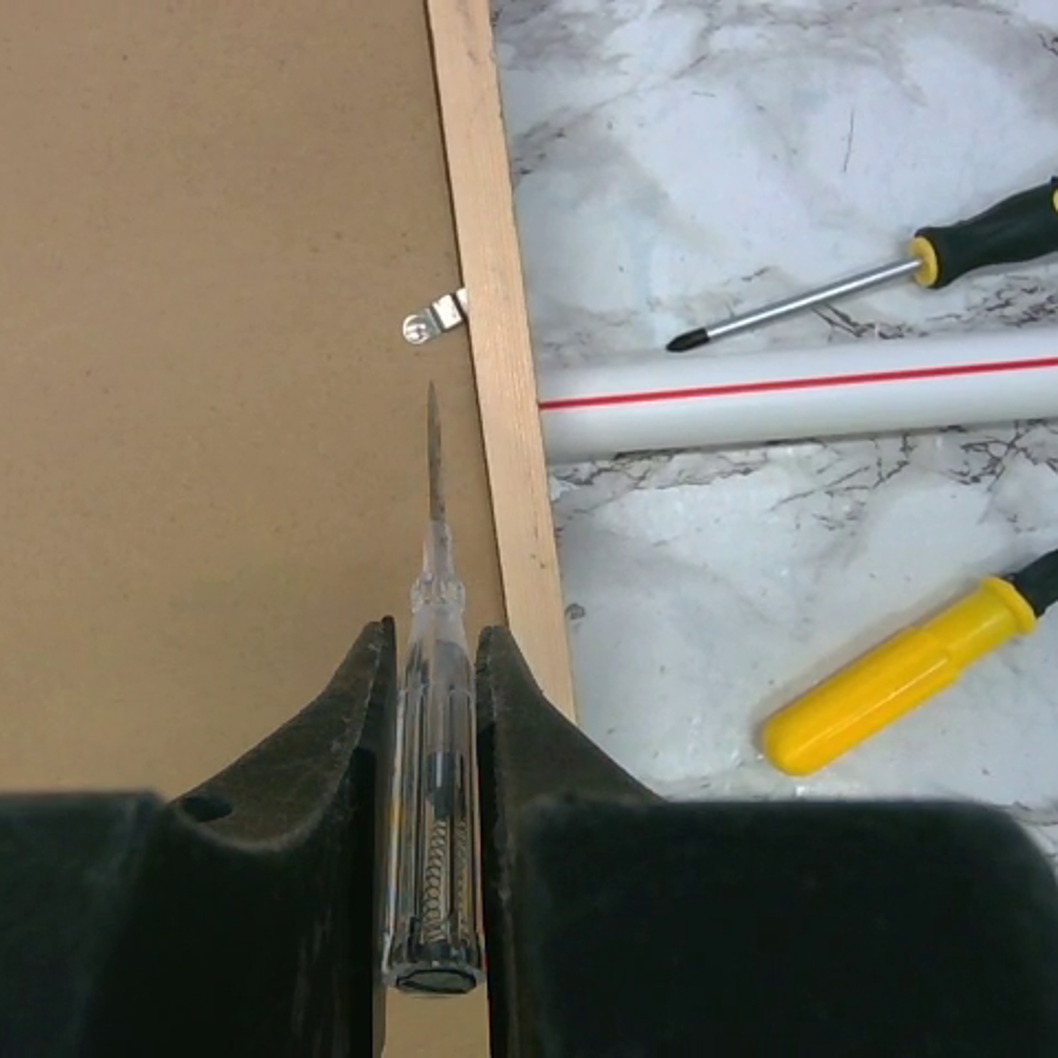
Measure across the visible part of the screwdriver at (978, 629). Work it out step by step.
True span ≈ 1.6 cm
Endpoints: (959, 599), (991, 650)
Apparent span = sqrt((991 - 959)^2 + (650 - 599)^2) = 60 px
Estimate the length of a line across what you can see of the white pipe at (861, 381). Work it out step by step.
True span ≈ 2.5 cm
Endpoints: (858, 342), (866, 432)
Apparent span = sqrt((866 - 858)^2 + (432 - 342)^2) = 90 px
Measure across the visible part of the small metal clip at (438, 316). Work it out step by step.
True span ≈ 1.8 cm
Endpoints: (403, 334), (466, 303)
Apparent span = sqrt((466 - 403)^2 + (334 - 303)^2) = 70 px
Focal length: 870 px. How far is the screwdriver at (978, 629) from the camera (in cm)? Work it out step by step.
Distance = focal length * true span / apparent span = 870 * 1.6 / 60 = 23.2 cm
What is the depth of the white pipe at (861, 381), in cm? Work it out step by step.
Distance = focal length * true span / apparent span = 870 * 2.5 / 90 = 24.2 cm
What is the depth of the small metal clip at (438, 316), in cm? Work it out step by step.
Distance = focal length * true span / apparent span = 870 * 1.8 / 70 = 22.4 cm
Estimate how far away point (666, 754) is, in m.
0.259
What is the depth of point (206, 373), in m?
0.230
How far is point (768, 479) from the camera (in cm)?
25.7
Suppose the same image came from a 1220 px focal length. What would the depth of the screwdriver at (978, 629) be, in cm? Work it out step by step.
Distance = focal length * true span / apparent span = 1220 * 1.6 / 60 = 32.5 cm
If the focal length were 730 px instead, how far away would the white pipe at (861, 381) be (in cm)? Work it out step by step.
Distance = focal length * true span / apparent span = 730 * 2.5 / 90 = 20.3 cm
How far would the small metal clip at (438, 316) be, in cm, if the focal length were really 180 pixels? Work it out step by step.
Distance = focal length * true span / apparent span = 180 * 1.8 / 70 = 4.6 cm
